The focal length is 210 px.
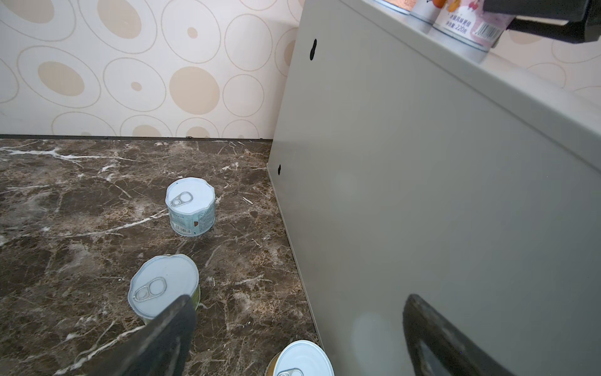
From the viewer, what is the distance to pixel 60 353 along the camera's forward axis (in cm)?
24.1

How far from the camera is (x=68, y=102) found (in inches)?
16.39

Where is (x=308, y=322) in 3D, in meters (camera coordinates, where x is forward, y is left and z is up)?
(0.336, -0.017, -0.200)

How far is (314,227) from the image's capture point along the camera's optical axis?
318mm

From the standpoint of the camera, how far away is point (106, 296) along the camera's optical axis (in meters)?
0.285

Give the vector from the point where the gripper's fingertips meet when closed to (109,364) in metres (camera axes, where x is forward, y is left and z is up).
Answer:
(-0.033, 0.054, 0.003)

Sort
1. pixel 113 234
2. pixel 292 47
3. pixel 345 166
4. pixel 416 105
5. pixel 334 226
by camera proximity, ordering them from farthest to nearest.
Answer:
1. pixel 292 47
2. pixel 113 234
3. pixel 334 226
4. pixel 345 166
5. pixel 416 105

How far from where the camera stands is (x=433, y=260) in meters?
0.154

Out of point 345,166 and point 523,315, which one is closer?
point 523,315

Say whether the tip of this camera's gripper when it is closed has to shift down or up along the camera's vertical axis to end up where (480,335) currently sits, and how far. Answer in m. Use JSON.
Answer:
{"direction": "down", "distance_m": 0.034}

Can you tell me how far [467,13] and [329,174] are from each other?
0.747 feet

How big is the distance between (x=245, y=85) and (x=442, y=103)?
1.559 feet

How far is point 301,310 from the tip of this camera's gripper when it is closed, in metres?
0.284

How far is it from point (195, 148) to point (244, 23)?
10.84 inches

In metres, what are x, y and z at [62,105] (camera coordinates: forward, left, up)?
(0.415, 0.465, 0.154)

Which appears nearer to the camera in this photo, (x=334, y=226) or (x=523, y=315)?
(x=523, y=315)

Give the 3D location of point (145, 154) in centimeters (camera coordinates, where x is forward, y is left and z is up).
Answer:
(45.4, 32.8, 6.9)

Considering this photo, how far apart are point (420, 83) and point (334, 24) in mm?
150

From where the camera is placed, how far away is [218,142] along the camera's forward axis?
1.788 ft

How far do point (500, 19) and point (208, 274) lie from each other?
1.597 ft

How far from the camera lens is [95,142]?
438 mm

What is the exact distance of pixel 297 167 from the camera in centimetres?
36.4

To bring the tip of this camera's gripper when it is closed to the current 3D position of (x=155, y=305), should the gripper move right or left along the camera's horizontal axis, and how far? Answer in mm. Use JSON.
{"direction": "left", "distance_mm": 166}

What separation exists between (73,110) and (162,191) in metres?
0.248

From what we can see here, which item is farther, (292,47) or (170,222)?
(292,47)

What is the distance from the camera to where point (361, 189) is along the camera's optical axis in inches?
8.72

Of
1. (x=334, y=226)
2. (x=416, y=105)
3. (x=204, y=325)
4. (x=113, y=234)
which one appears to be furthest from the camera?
(x=113, y=234)
